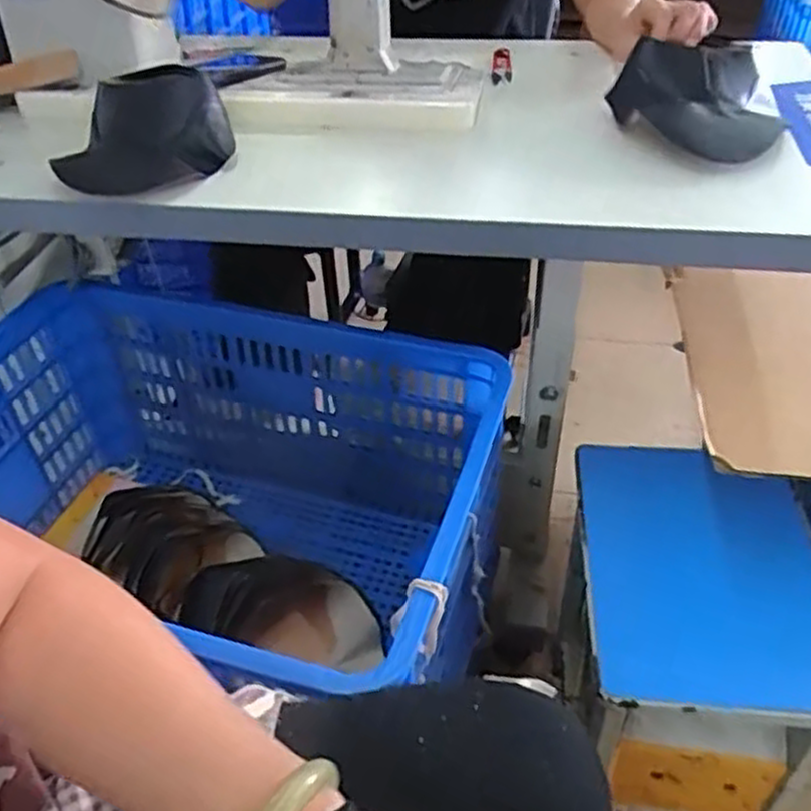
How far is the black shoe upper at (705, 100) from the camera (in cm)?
79.5
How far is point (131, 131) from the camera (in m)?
0.741
